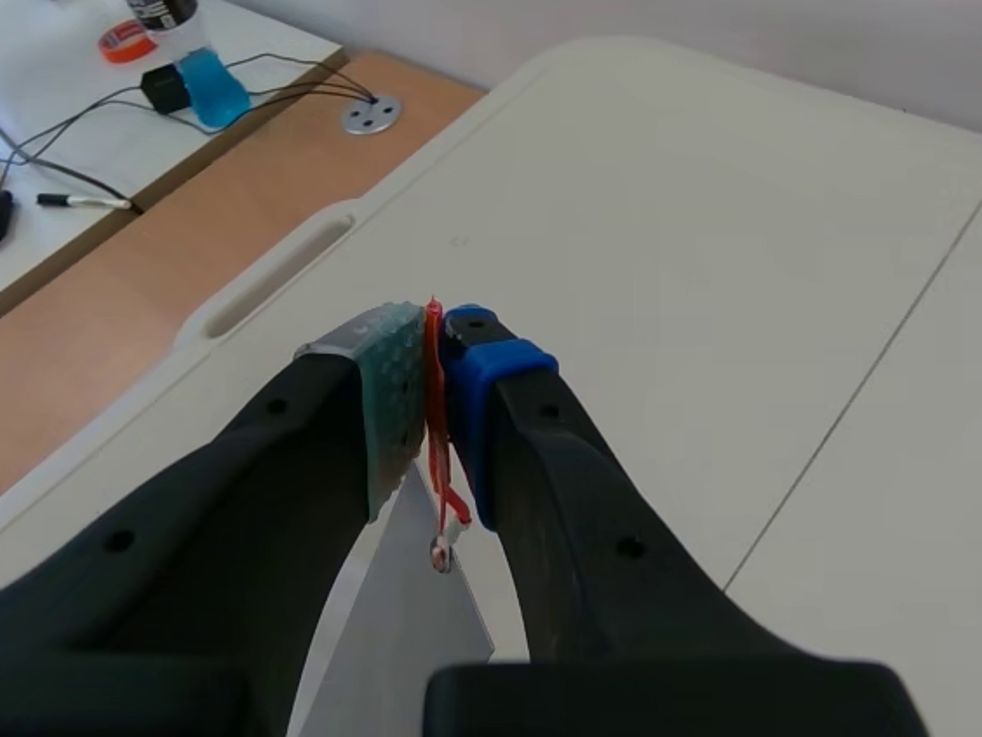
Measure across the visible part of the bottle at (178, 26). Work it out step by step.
True span ≈ 5.8 cm
Opposite edges: (155, 40), (199, 14)
Span in pixels = √((199 − 155)² + (40 − 14)²) = 51 px
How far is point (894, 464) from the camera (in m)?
0.250
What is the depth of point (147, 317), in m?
0.681
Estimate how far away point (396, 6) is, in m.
0.809
